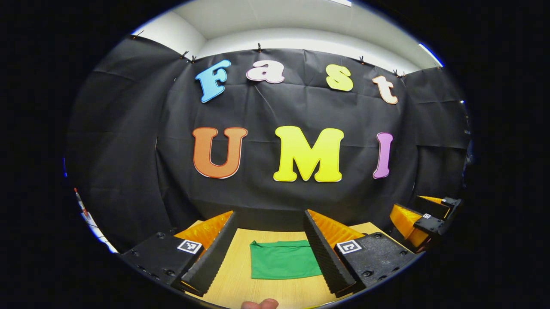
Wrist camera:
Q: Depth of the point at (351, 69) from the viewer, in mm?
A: 632 millimetres
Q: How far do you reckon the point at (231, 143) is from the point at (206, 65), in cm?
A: 70.5 centimetres
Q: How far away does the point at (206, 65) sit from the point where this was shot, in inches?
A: 26.2 inches
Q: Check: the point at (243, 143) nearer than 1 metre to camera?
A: Yes
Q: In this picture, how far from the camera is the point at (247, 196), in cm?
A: 64.3 centimetres
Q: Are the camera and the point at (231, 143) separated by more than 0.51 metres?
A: Yes
